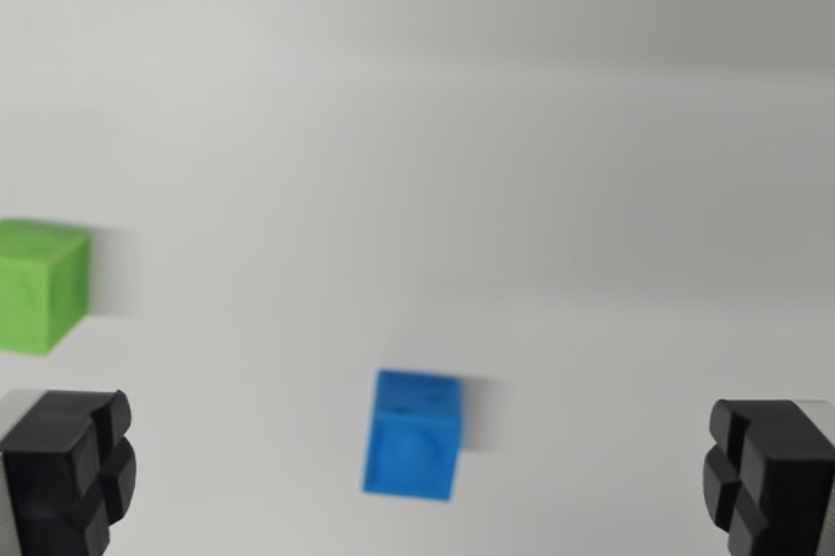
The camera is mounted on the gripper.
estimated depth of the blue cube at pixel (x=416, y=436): 42.3 centimetres.
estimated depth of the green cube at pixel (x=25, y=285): 39.0 centimetres.
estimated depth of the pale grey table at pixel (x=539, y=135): 42.6 centimetres.
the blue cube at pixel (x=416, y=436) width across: 5.3 centimetres.
